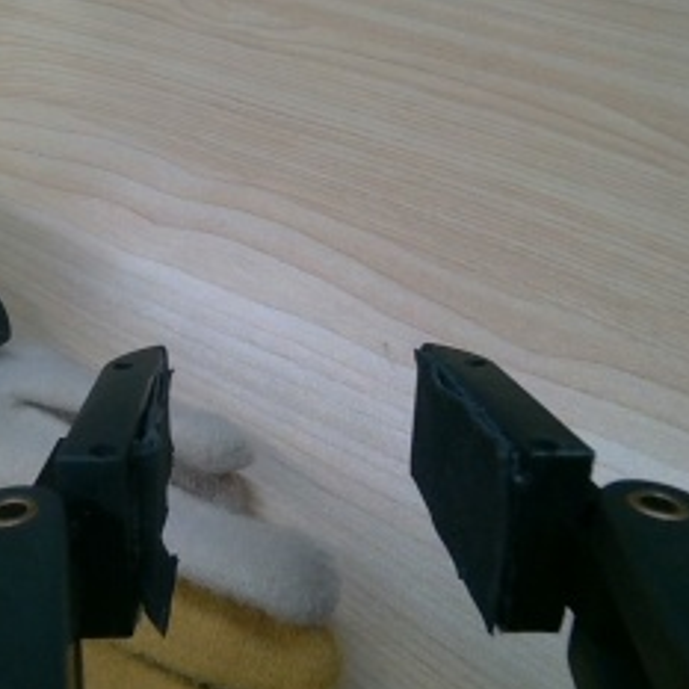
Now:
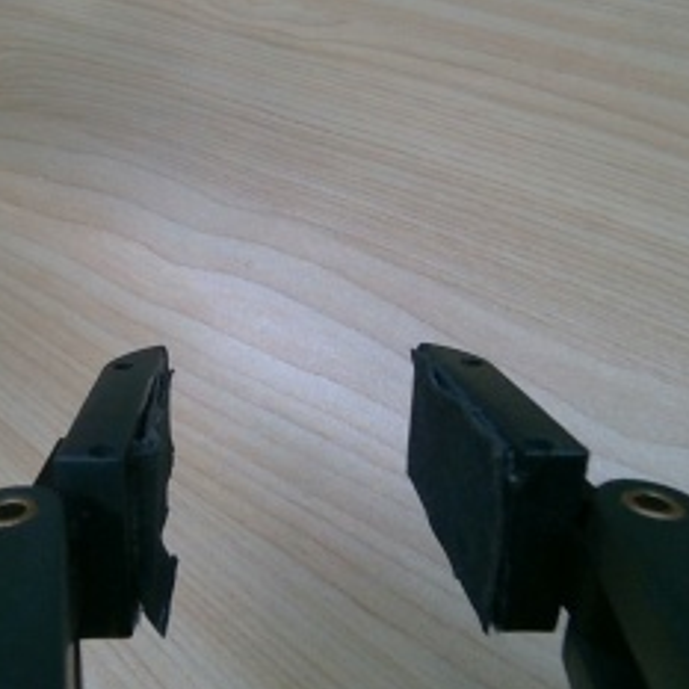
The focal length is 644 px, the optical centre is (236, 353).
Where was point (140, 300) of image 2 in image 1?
[128, 254]
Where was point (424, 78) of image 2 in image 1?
[372, 74]
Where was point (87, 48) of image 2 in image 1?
[75, 44]
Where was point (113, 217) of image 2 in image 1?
[103, 186]
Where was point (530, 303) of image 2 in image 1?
[458, 253]
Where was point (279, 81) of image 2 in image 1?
[248, 75]
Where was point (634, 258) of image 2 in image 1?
[542, 218]
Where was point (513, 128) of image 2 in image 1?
[446, 116]
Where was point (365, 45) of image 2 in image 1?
[322, 46]
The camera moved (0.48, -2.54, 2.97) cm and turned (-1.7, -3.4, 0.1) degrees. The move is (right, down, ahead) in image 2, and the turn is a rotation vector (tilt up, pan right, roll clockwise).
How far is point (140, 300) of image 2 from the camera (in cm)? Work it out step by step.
Match in image 1: (128, 254)
Lens distortion: small
With the camera's turn undone = (128, 254) rotated by (1.7, 3.4, -0.1) degrees = (166, 235)
Parallax in y = 235 - 300 = -65 px
Pixels from centre = 235 - 353 = -118 px
Depth = (focal length * move down - pixels from centre * move ahead) / parallax = (644 * (-2.54) - (-118) * 2.97) / (-65) = (-1635.76 - (-350.46)) / (-65) = -1285.3 / (-65) = 19.8 cm
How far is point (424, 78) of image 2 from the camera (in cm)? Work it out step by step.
Match in image 1: (372, 74)
Lens distortion: small
With the camera's turn undone = (372, 74) rotated by (1.7, 3.4, -0.1) degrees = (414, 46)
Parallax in y = 46 - 78 = -32 px
Pixels from centre = 46 - 353 = -307 px
Depth = (focal length * move down - pixels from centre * move ahead) / parallax = (644 * (-2.54) - (-307) * 2.97) / (-32) = (-1635.76 - (-911.79)) / (-32) = -723.97 / (-32) = 22.6 cm
